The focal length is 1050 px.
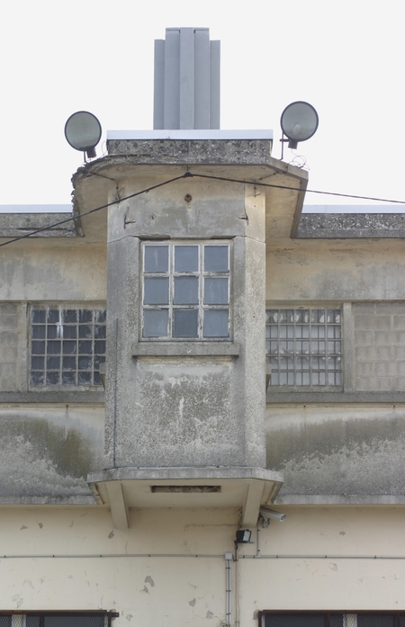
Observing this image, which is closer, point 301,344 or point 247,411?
point 247,411

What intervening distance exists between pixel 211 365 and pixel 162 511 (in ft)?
7.95

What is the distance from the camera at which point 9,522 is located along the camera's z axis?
13.9 meters

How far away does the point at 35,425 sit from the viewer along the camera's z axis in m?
14.2

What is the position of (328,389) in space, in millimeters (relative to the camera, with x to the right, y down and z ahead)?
(1744, 1055, 14540)

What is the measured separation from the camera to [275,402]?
46.2 feet

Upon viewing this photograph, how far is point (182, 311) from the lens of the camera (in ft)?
42.0

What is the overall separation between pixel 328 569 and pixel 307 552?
1.12 feet

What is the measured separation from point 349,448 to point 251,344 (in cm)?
237

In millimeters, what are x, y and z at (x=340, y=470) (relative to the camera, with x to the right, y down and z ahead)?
(1827, 2083, 13944)

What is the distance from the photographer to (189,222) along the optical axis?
1295 cm

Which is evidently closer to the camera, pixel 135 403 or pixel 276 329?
pixel 135 403

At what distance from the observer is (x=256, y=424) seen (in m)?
12.6

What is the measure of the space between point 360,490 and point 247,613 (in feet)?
7.10

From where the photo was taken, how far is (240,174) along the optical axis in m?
13.0

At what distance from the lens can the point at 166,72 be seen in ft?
52.7

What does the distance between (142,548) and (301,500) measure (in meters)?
2.15

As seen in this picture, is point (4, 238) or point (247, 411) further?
point (4, 238)

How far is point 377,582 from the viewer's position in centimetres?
1363

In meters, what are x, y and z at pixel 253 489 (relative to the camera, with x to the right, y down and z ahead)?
(0.61, 2.10, 12.56)

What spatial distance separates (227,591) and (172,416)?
2648 millimetres
